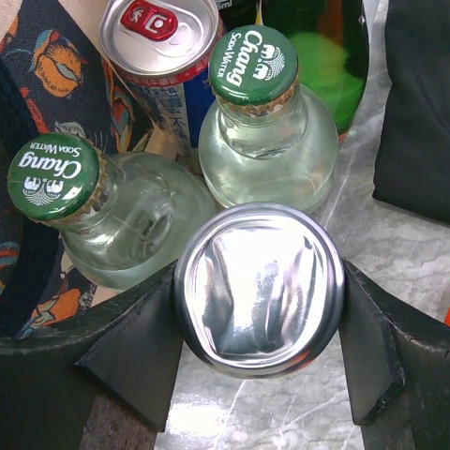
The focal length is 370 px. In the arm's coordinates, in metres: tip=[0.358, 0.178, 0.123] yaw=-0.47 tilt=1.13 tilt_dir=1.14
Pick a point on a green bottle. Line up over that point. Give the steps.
Green bottle: at (327, 32)
Spot straight below the gripper: (262, 269)
Offset right in the picture ≈ 0.030 m
Offset up in the picture ≈ 0.104 m
Picture right, in the arm's axes = (cos(yaw), sin(yaw)) = (cos(-0.47), sin(-0.47)) = (0.892, -0.453)
Picture up, in the arm's axes = (-sin(yaw), cos(yaw)) = (0.453, 0.892)
Move = offset right · picture right + offset up · picture up = 0.030 · (0.892, -0.453) + 0.104 · (0.453, 0.892) = (0.074, 0.079) m
Target = tip + move = (0.358, 0.178) + (0.074, 0.079) = (0.432, 0.257) m
Length of the move = √(0.074² + 0.079²) = 0.108 m
Lined up before moving (within 0.02 m)? 0.108 ≥ 0.02, so no
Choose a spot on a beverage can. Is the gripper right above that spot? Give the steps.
Beverage can: at (157, 42)
Spot straight below the gripper: (262, 269)
Offset right in the picture ≈ -0.042 m
Offset up in the picture ≈ 0.093 m
Picture right, in the arm's axes = (cos(yaw), sin(yaw)) = (cos(-0.47), sin(-0.47)) = (0.892, -0.453)
Picture up, in the arm's axes = (-sin(yaw), cos(yaw)) = (0.453, 0.892)
Move = offset right · picture right + offset up · picture up = -0.042 · (0.892, -0.453) + 0.093 · (0.453, 0.892) = (0.005, 0.102) m
Target = tip + move = (0.358, 0.178) + (0.005, 0.102) = (0.363, 0.280) m
Length of the move = √(0.005² + 0.102²) = 0.102 m
Lined up (within 0.02 m)? 0.102 ≥ 0.02, so no
